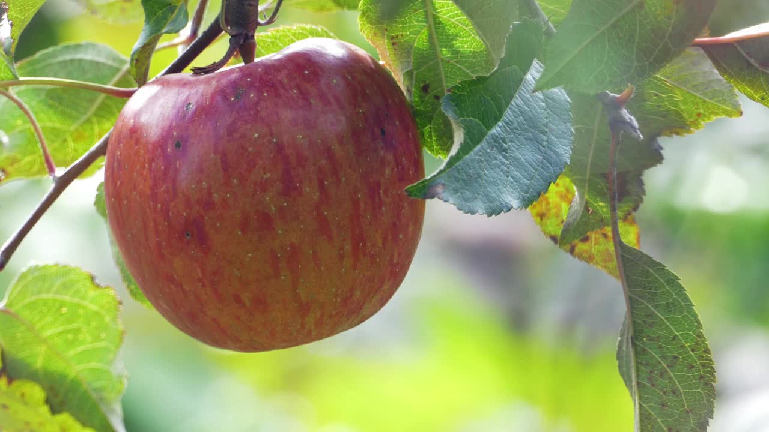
Jaw opening for the red apple at (268, 195)? (Unit: mm) Tell me briefly. The red apple at (268, 195): about 80 millimeters.
